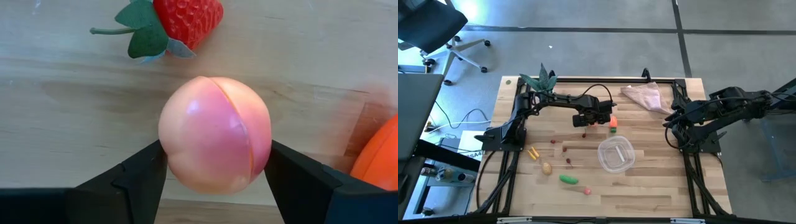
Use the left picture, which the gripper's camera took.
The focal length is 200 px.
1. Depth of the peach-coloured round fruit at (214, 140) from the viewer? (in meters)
0.080 m
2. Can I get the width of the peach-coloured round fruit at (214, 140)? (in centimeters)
4.9 cm
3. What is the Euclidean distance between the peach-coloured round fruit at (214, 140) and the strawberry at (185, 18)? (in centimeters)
4.7 cm
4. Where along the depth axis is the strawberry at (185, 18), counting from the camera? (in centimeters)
7.3 cm
